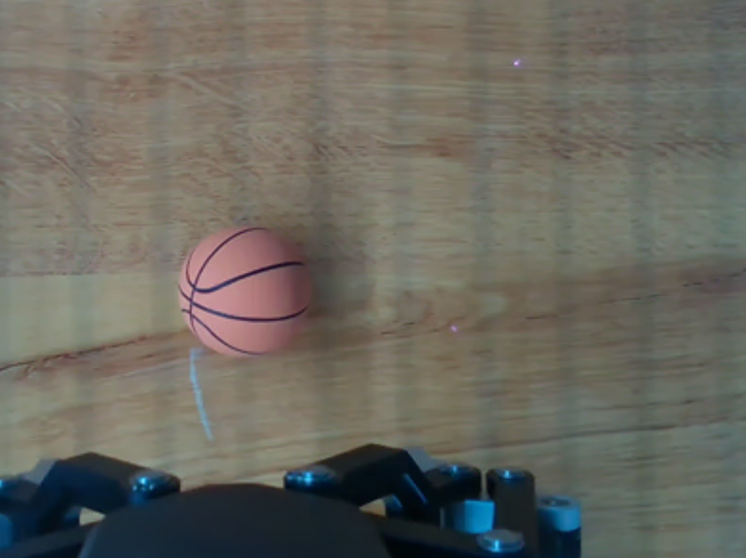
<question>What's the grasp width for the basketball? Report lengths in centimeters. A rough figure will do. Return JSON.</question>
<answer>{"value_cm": 6}</answer>
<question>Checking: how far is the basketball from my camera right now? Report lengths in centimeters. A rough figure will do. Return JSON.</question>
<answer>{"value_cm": 37}</answer>
